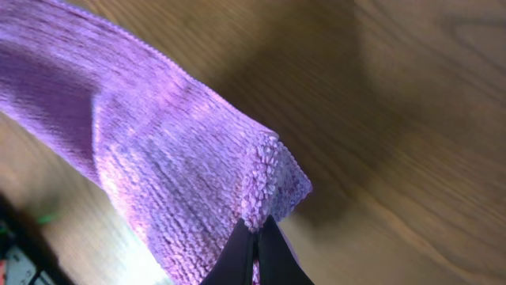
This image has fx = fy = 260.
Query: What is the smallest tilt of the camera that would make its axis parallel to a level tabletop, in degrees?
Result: 76
